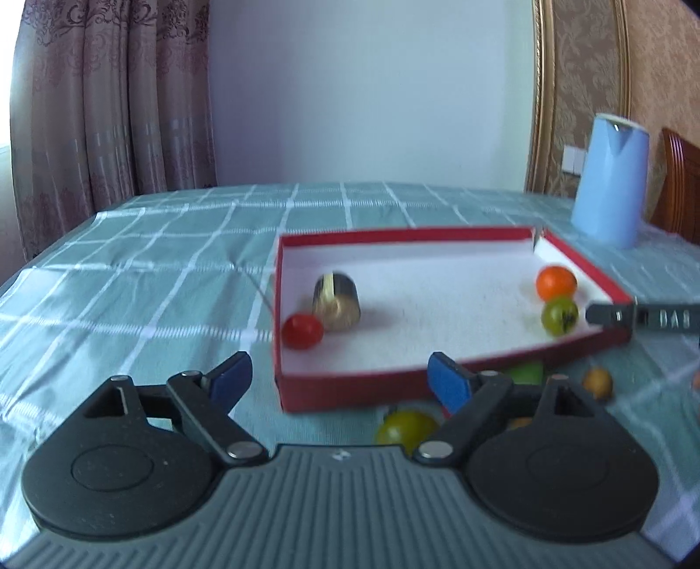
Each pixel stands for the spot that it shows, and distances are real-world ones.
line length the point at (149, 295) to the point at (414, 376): 25 cm.
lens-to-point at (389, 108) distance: 104 cm.
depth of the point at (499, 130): 98 cm.
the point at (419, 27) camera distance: 87 cm.
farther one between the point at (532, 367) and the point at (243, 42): The point at (243, 42).
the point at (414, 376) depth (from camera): 17 cm.
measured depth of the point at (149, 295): 28 cm.
